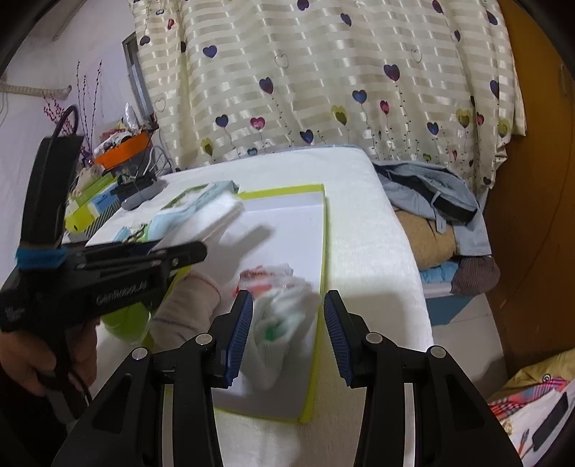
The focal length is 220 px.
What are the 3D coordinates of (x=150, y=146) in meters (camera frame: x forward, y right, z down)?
(0.823, -0.634, -0.441)

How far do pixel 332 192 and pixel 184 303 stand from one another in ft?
0.897

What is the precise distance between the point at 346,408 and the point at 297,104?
72.1 cm

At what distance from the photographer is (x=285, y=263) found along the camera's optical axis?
0.801ft

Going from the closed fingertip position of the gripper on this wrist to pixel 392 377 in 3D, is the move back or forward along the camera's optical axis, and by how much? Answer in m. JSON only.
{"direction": "back", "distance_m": 0.074}

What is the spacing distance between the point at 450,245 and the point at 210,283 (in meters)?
0.570

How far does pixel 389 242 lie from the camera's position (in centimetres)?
23.2

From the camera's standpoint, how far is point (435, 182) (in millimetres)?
504

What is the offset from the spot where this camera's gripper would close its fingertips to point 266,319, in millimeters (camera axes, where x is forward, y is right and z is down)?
(17, -15, 18)

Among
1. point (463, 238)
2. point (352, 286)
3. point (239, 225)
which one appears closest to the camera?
point (352, 286)

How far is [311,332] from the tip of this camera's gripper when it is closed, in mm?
61

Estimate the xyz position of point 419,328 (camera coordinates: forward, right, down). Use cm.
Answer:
(15.1, 11.2, 7.4)

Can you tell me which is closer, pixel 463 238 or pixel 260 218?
pixel 260 218

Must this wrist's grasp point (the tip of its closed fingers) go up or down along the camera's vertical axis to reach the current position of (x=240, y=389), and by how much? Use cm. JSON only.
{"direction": "down", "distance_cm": 8.2}

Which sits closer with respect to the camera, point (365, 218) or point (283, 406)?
point (283, 406)

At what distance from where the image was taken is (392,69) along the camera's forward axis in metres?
0.502

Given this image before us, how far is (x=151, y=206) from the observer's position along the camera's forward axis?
49.9 cm

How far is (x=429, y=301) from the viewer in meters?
0.565

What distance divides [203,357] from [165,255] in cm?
9.6

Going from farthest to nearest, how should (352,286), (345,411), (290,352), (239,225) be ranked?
(239,225)
(352,286)
(290,352)
(345,411)

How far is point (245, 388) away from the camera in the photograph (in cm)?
14.4

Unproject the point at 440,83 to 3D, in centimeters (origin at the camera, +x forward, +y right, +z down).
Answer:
(45.0, 51.1, -51.9)

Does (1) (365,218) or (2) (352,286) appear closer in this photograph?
(2) (352,286)

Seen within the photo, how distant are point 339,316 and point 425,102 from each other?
0.782m

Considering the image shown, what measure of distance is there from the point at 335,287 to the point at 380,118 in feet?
2.156

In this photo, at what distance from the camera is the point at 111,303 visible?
0.084 meters

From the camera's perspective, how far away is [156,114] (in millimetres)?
573
